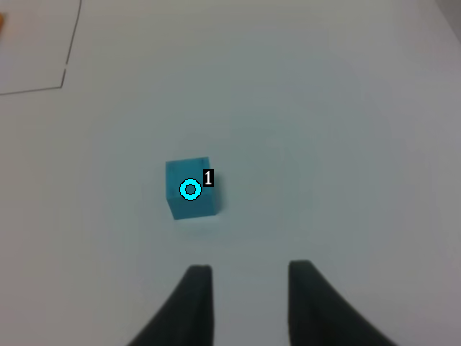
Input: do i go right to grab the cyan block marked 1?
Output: No
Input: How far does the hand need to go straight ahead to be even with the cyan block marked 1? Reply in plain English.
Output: Moving straight along its axis, the tool tip reaches the level of the cyan block marked 1 after 180 mm.
